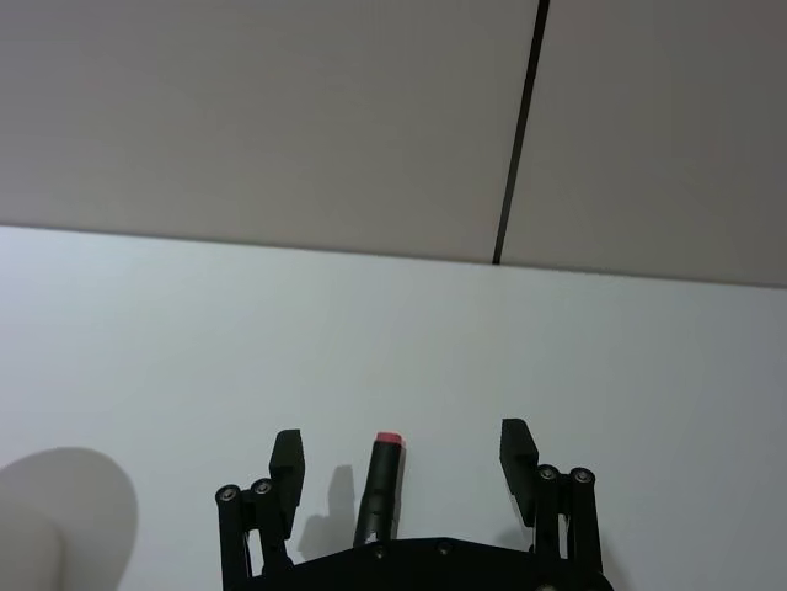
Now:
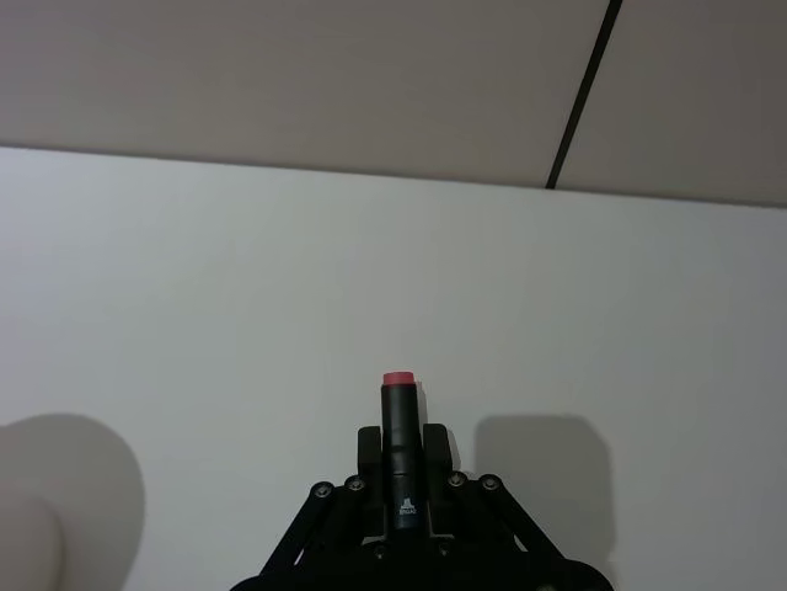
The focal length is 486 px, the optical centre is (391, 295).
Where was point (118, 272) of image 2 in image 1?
[131, 326]
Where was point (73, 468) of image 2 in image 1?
[76, 490]
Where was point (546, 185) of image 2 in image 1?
[492, 261]
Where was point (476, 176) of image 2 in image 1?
[435, 253]
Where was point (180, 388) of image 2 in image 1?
[175, 423]
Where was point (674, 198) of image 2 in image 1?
[598, 273]
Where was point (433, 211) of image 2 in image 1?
[398, 280]
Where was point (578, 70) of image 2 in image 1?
[503, 173]
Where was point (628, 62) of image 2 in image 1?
[539, 167]
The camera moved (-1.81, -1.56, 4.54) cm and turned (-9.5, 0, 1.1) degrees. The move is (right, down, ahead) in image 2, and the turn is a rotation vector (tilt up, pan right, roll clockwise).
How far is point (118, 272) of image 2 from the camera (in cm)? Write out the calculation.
In image 1: (131, 326)
Lens distortion: small
With the camera's turn undone = (131, 326) rotated by (9.5, 0, -1.1) degrees = (130, 250)
Disparity in y = 250 - 272 = -22 px
Pixels from centre = 250 - 295 = -45 px
Depth = (focal length * move down - pixels from centre * move ahead) / disparity = (486 * (-1.56) - (-45) * 4.54) / (-22) = (-758.16 - (-204.3)) / (-22) = -553.86 / (-22) = 25.2 cm
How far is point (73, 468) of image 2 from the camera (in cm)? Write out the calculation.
In image 1: (76, 490)
Lens distortion: small
With the camera's turn undone = (76, 490) rotated by (9.5, 0, -1.1) degrees = (95, 407)
Disparity in y = 407 - 468 = -61 px
Pixels from centre = 407 - 295 = 112 px
Depth = (focal length * move down - pixels from centre * move ahead) / disparity = (486 * (-1.56) - 112 * 4.54) / (-61) = (-758.16 - 508.48) / (-61) = -1266.64 / (-61) = 20.8 cm
